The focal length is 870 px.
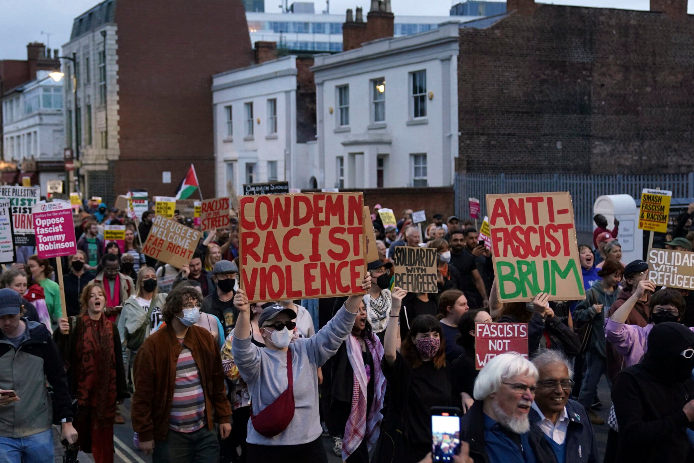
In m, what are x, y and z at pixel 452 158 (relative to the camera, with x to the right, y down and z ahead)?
(3.30, -2.28, 27.19)

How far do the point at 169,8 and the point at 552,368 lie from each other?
141 ft

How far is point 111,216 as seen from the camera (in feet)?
77.8

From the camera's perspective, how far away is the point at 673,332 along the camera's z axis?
15.6 ft

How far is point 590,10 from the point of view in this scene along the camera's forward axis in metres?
29.7

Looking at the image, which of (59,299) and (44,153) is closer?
(59,299)

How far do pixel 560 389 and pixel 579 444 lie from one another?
291 mm

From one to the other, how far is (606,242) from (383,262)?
4.45 metres

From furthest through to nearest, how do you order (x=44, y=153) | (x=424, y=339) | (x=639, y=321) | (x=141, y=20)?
1. (x=44, y=153)
2. (x=141, y=20)
3. (x=639, y=321)
4. (x=424, y=339)

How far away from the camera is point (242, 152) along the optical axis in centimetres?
4039

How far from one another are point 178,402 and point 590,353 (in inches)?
204

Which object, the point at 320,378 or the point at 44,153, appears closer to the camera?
the point at 320,378

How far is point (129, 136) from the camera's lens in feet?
143

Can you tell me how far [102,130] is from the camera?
150 ft

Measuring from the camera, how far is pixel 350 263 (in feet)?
18.7

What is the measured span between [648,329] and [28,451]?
510 centimetres

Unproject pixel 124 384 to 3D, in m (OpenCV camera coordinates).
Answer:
(-1.99, 1.38, 7.81)

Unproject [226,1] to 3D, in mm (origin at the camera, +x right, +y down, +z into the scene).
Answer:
(-6462, -12329, 46276)

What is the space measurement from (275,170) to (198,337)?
31466 millimetres

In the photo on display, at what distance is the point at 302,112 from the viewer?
121 ft

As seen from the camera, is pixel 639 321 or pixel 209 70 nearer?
pixel 639 321

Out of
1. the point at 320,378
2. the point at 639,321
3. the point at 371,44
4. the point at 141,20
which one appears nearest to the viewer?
the point at 320,378

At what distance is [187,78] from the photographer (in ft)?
146
